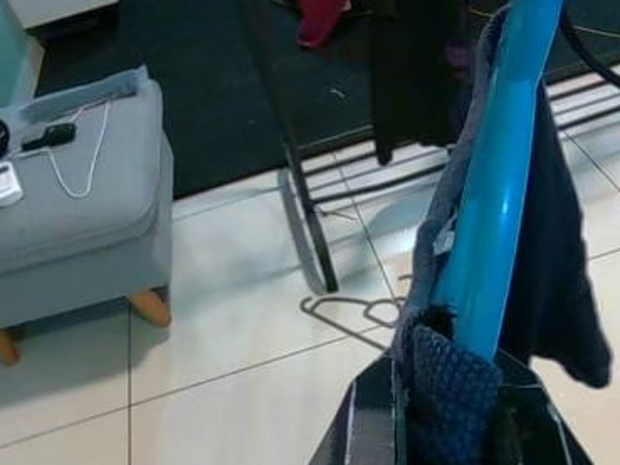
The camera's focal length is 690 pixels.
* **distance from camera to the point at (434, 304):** 9.5 cm
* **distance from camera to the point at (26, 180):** 121.4 cm
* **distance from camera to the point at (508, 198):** 9.7 cm
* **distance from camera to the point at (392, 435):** 7.6 cm
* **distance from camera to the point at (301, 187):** 145.2 cm
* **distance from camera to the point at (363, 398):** 8.4 cm
